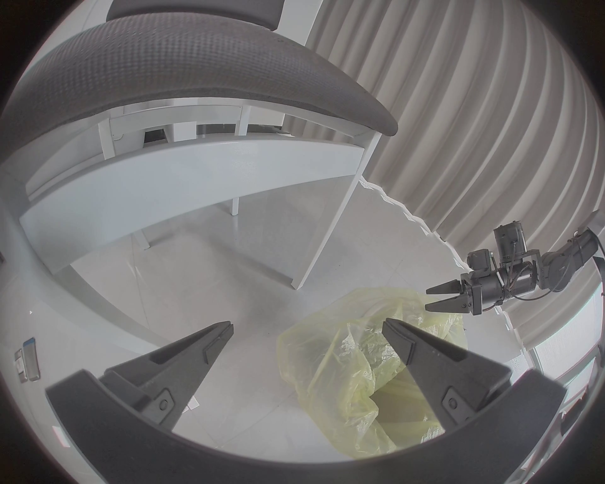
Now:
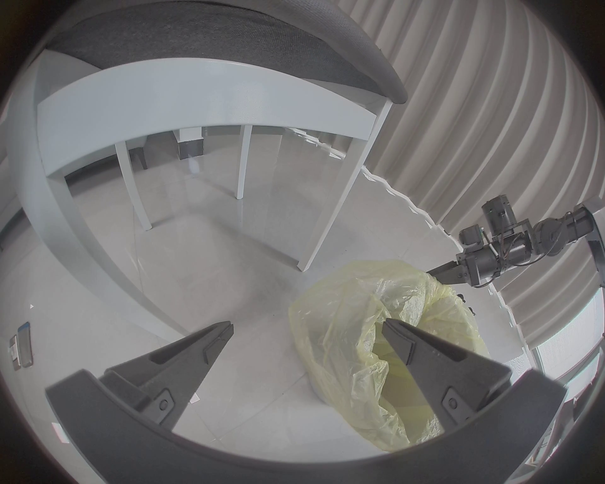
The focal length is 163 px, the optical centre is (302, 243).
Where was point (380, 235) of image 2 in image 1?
[374, 246]
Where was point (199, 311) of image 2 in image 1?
[199, 330]
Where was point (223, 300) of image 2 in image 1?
[221, 319]
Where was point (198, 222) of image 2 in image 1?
[194, 240]
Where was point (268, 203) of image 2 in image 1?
[263, 218]
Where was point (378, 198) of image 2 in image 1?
[373, 206]
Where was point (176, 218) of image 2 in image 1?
[173, 237]
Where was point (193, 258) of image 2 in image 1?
[191, 278]
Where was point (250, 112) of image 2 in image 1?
[226, 189]
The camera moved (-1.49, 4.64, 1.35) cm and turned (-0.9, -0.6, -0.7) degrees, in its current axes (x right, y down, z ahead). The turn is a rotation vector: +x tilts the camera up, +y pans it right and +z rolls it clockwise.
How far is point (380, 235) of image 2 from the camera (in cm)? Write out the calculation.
Same point in image 1: (374, 246)
Lens distortion: small
Corrected for the turn = (374, 246) rotated by (0.9, 0.6, 0.7) degrees = (376, 244)
Shift in y = 244 - 235 = 9 px, too small to triangulate
Depth by eye ~ 70.4 cm
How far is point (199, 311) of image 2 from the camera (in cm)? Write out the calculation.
Same point in image 1: (199, 330)
Lens distortion: too large to triangulate
Depth by eye ~ 30.7 cm
